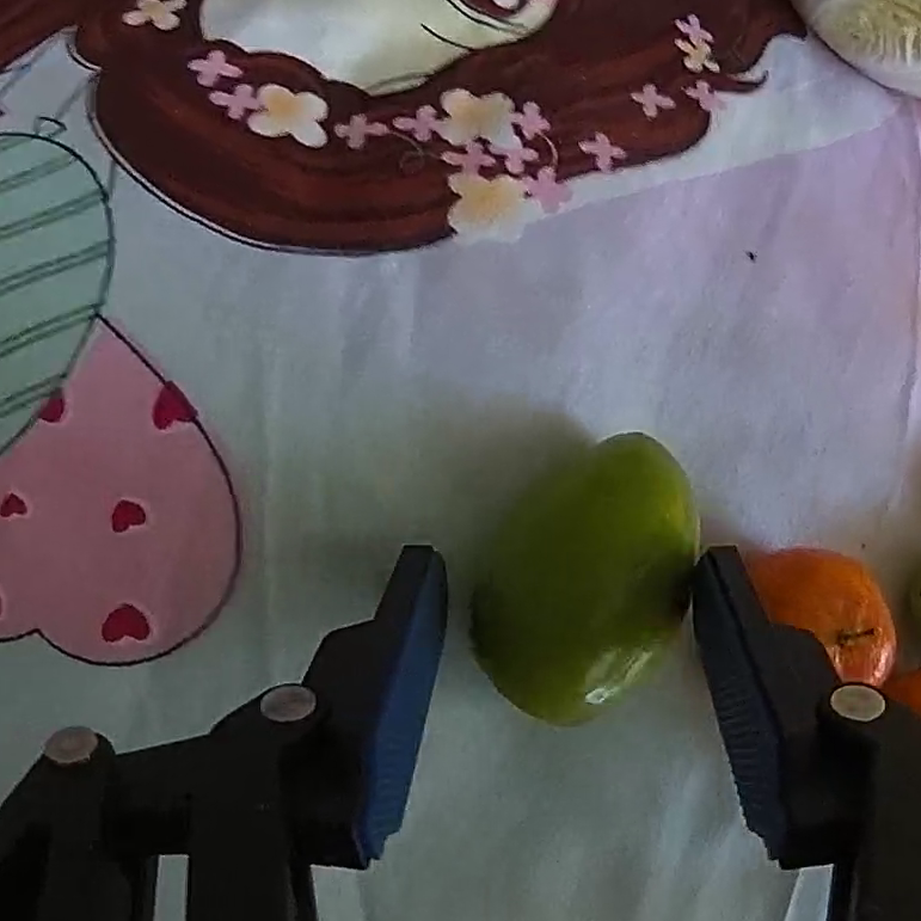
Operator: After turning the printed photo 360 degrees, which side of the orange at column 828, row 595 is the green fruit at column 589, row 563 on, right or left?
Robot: left
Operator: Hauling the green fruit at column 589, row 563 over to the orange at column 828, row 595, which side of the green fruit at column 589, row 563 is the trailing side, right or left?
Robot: left
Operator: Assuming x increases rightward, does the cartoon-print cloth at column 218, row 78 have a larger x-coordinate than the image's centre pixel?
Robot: no
